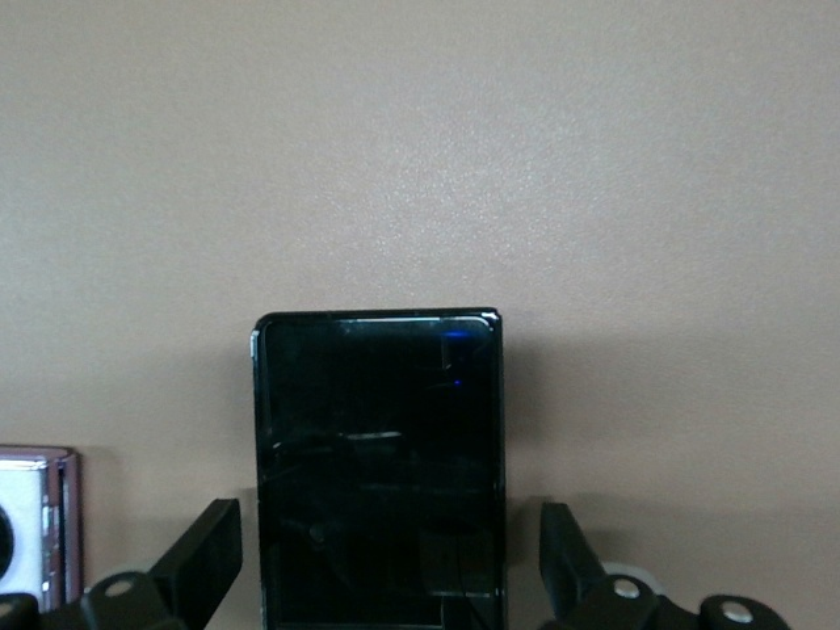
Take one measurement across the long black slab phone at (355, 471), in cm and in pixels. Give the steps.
True size ≈ 6.6 cm
Opposite edges: (257, 473), (504, 468)
Size in pixels = √((504 - 257)² + (473 - 468)²) = 247 px
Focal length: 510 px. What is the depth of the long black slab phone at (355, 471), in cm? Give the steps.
Distance from the camera = focal length · true size / size in pixels = 510 · 6.6 / 247 = 13.6 cm
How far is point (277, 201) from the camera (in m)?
0.149
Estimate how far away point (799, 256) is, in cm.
14.0
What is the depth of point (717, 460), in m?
0.145
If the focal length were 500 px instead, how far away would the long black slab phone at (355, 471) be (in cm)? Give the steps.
Distance from the camera = focal length · true size / size in pixels = 500 · 6.6 / 247 = 13.4 cm
